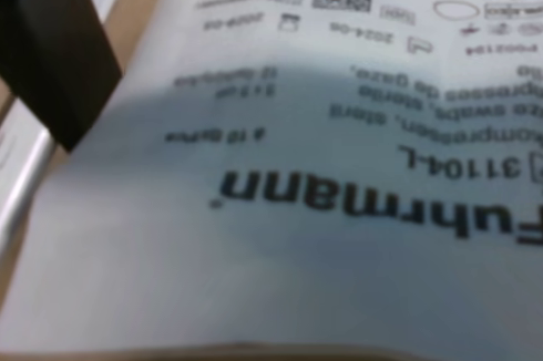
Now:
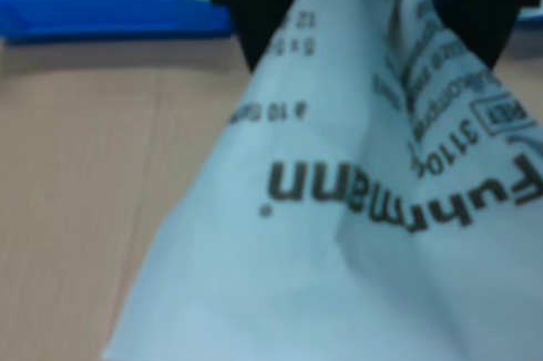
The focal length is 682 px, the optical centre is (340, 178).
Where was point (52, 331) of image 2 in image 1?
out of view
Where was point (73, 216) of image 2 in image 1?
out of view
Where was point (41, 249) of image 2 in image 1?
out of view
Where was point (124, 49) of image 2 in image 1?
out of view
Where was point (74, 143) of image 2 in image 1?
out of view
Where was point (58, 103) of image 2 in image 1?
out of view
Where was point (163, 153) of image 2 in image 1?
out of view
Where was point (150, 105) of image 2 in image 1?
out of view
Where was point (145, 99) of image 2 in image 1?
out of view
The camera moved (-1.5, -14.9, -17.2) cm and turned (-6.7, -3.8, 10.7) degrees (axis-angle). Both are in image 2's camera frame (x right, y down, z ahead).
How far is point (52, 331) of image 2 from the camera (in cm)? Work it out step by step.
Same point in image 1: out of view, so can't triangulate
Estimated depth ≈ 34.0 cm
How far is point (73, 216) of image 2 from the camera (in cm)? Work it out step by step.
Same point in image 1: out of view, so can't triangulate
Estimated depth ≈ 37.0 cm
